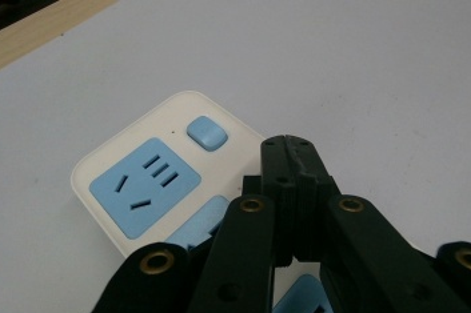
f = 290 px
In the frame, the power strip relative to the small blue button is on the left.
The way the power strip must go, vertically in the frame, to land at the small blue button is up.
